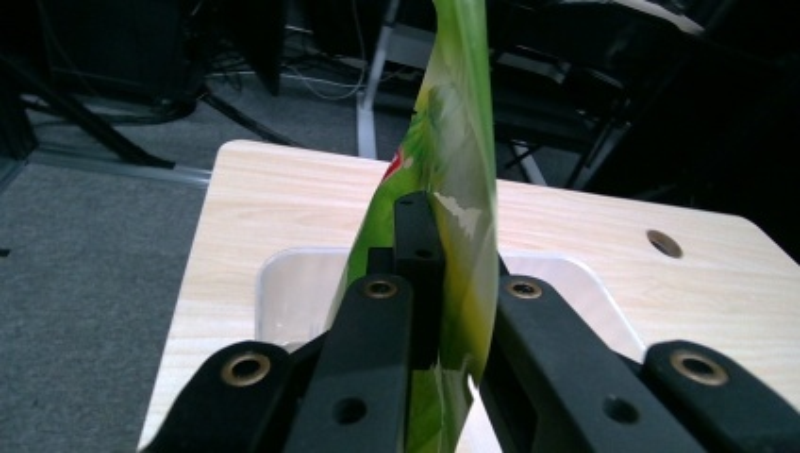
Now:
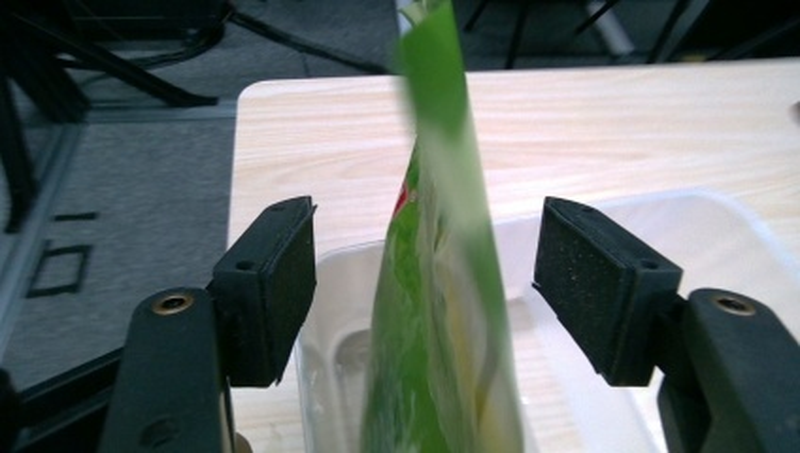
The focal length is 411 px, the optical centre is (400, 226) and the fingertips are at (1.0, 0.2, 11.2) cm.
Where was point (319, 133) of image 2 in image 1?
[284, 186]
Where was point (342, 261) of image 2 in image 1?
[299, 261]
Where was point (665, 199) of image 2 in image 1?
[544, 258]
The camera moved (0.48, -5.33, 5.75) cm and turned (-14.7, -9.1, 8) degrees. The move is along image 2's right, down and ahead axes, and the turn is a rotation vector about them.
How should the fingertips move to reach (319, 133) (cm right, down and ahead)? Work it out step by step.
In image 1: (284, 186)
Lens distortion: small
Corrected for the turn = (284, 186) rotated by (14.7, 9.1, -8) degrees = (336, 91)
Disparity in y = 91 - 133 = -42 px
Pixels from centre = 91 - 226 = -135 px
Depth = (focal length * move down - pixels from centre * move ahead) / disparity = (411 * (-5.33) - (-135) * 5.75) / (-42) = (-2190.63 - (-776.25)) / (-42) = -1414.38 / (-42) = 33.7 cm
Right of the camera = (x - centre x) * depth / focal length = (319 - 400) * 33.7 / 411 = -6.6 cm
Down from the camera = (y - centre y) * depth / focal length = (133 - 226) * 33.7 / 411 = -7.6 cm
Offset = (right, down, depth) - fingertips = (-6.6, -7.6, 33.7) - (1.0, 0.2, 11.2) = (-7.6, -7.8, 22.5) cm
Between the fingers? no
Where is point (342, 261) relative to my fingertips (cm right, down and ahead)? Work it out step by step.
In image 1: (299, 261)
Lens distortion: small
Corrected for the turn = (299, 261) rotated by (14.7, 9.1, -8) degrees = (364, 164)
Disparity in y = 164 - 261 = -97 px
Pixels from centre = 164 - 226 = -62 px
Depth = (focal length * move down - pixels from centre * move ahead) / disparity = (411 * (-5.33) - (-62) * 5.75) / (-97) = (-2190.63 - (-356.5)) / (-97) = -1834.13 / (-97) = 18.9 cm
Right of the camera = (x - centre x) * depth / focal length = (342 - 400) * 18.9 / 411 = -2.7 cm
Down from the camera = (y - centre y) * depth / focal length = (261 - 226) * 18.9 / 411 = 1.6 cm
Offset = (right, down, depth) - fingertips = (-2.7, 1.6, 18.9) - (1.0, 0.2, 11.2) = (-3.7, 1.4, 7.7) cm
Between the fingers? no
